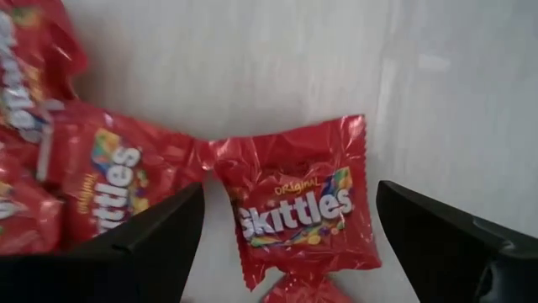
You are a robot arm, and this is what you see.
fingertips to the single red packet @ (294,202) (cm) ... 0.7
